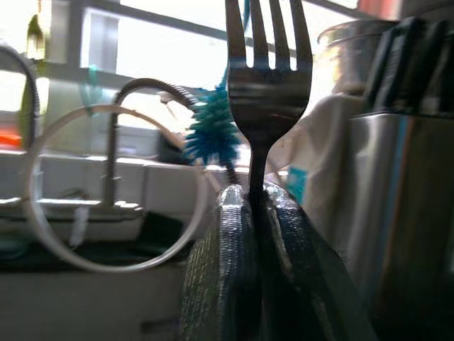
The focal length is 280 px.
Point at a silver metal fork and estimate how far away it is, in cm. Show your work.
Position in the image: (268, 99)
Edges: (229, 102), (308, 100)
Apparent size = sqrt((308 - 229)^2 + (102 - 100)^2) = 79 px
Real size ≈ 2.6 cm
Distance = focal length * real size / apparent size = 280 * 2.6 / 79 = 9.2 cm
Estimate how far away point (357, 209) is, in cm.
32.3
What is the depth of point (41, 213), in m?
0.356
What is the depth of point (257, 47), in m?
0.095
